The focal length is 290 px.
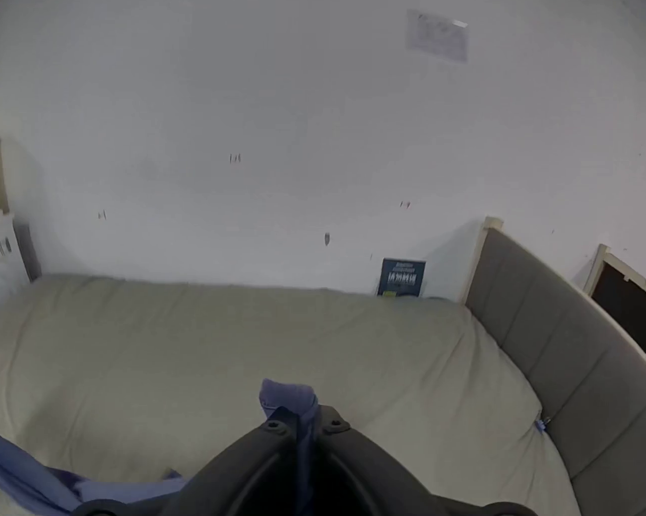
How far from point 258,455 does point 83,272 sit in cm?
159.6

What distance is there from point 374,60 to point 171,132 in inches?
30.09

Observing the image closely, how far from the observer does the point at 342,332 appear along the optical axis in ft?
2.750

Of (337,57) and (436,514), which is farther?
(337,57)

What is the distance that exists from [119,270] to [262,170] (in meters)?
0.831

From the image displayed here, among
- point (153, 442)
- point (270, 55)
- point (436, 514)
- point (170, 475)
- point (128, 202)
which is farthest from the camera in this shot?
point (128, 202)

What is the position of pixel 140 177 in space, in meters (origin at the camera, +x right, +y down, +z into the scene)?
(-0.723, -0.344, 0.967)

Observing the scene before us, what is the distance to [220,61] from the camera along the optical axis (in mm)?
817

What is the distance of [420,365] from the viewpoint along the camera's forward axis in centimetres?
70.3

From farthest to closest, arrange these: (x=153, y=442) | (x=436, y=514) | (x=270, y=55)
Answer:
(x=270, y=55) → (x=153, y=442) → (x=436, y=514)

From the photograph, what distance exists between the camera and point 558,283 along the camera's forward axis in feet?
1.875

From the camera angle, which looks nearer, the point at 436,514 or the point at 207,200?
the point at 436,514

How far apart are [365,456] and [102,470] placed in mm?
629

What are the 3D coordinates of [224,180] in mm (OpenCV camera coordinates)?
(-358, -290, 987)

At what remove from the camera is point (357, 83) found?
0.862m

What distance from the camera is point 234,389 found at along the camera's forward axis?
59.6 centimetres

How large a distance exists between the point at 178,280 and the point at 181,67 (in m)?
0.868

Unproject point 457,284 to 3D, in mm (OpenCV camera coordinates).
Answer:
(576, 101, 1133)

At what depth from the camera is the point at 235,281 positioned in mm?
1133

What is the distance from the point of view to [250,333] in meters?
0.798

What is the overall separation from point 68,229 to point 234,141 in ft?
3.222

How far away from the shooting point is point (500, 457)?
424mm

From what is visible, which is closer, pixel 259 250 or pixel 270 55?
pixel 270 55
